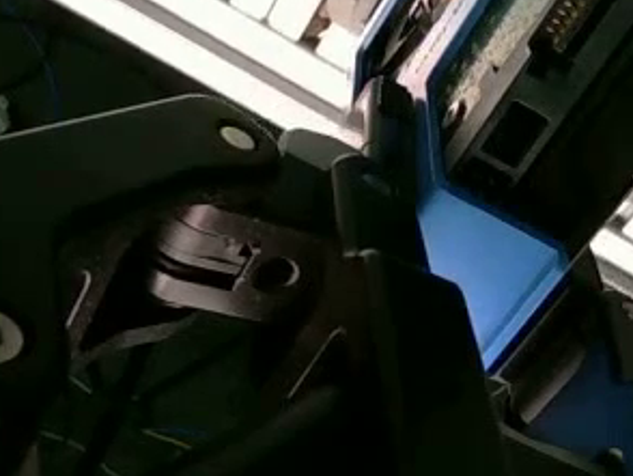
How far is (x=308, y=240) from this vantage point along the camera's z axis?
0.111 m

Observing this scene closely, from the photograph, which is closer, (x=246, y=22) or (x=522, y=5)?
(x=522, y=5)

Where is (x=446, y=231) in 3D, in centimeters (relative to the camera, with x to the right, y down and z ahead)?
(2.1, -0.1, 13.3)

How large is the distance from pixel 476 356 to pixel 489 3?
8.9 cm

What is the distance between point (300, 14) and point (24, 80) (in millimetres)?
1041

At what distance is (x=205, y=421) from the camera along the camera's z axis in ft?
5.020

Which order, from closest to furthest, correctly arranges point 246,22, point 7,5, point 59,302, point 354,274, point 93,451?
point 59,302 < point 354,274 < point 246,22 < point 7,5 < point 93,451

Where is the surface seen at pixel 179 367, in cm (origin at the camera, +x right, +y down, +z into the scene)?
(-22.8, 21.7, 145.3)

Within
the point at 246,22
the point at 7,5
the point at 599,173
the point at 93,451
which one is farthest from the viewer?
the point at 93,451

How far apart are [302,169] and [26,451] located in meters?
0.061

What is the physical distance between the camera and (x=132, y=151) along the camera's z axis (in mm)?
100

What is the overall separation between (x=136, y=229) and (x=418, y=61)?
10.0cm

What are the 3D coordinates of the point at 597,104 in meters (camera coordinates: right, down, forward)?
(0.042, -0.020, 0.126)

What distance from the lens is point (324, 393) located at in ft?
0.289

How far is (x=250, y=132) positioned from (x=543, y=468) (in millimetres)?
57

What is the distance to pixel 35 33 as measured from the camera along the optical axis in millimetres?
1254

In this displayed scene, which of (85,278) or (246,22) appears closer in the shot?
(85,278)

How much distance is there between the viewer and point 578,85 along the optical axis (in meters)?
0.126

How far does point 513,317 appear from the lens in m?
0.137

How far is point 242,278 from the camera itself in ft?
0.362

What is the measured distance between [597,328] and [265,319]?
5.0 cm

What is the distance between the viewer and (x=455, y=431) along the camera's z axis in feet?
0.258
